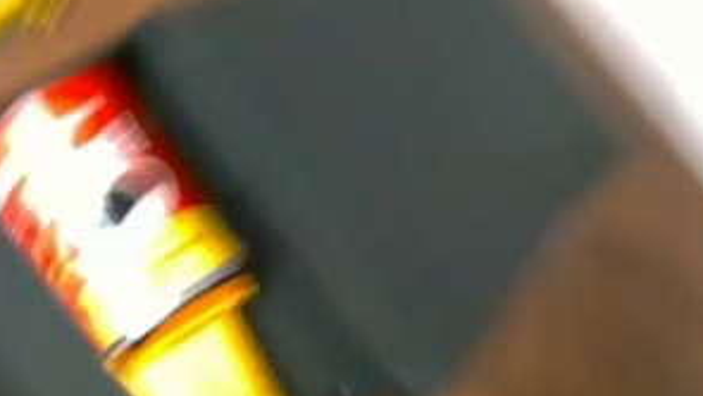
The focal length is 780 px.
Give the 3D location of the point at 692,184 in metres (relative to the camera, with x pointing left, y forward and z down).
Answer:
(-0.214, 0.487, -0.009)

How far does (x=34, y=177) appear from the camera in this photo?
0.295 metres

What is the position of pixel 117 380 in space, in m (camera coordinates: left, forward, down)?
(0.105, 0.351, 0.081)

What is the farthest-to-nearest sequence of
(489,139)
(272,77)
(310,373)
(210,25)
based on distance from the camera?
(489,139)
(310,373)
(272,77)
(210,25)

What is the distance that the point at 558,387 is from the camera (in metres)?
0.428

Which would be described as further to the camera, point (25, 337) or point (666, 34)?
point (666, 34)

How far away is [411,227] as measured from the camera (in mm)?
411

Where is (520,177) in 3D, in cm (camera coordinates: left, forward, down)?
(-9.7, 44.4, -1.2)

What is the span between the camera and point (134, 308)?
29.9cm

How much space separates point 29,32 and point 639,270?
0.360 metres

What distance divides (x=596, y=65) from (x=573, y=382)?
0.193 meters

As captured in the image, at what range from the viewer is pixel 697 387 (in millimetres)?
458

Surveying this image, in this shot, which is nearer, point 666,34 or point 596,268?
point 596,268

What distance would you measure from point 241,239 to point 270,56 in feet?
0.279

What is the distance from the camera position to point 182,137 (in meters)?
0.332

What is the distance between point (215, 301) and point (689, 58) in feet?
1.095

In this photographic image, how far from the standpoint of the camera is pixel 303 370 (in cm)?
37.2

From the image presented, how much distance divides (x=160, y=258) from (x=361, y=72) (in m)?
0.172

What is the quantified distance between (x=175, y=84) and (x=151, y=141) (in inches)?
1.07

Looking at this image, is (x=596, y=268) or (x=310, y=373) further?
(x=596, y=268)

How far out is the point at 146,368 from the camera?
33.4 centimetres

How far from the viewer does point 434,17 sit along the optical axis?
1.455 feet

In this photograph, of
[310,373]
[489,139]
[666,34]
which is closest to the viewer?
[310,373]
